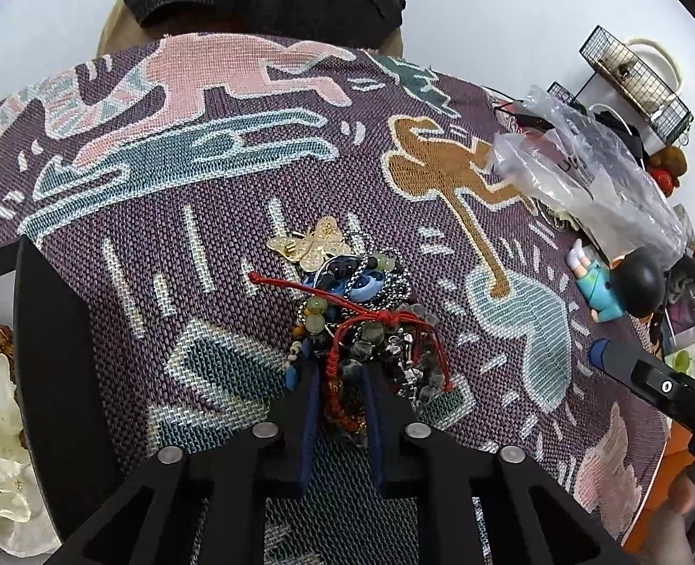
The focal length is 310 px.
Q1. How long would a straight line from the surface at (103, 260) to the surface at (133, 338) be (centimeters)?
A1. 4.7 centimeters

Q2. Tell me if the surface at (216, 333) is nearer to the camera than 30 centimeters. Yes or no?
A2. Yes

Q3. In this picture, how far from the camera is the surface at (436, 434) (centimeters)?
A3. 7.4 centimeters

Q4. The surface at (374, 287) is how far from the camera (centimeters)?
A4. 13.2 centimeters

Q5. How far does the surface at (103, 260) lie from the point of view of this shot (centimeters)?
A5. 12.0 centimeters

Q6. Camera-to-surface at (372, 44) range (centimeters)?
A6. 39.0 centimeters

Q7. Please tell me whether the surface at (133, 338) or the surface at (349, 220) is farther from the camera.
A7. The surface at (349, 220)

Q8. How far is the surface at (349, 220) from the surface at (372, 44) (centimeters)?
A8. 40.6 centimeters

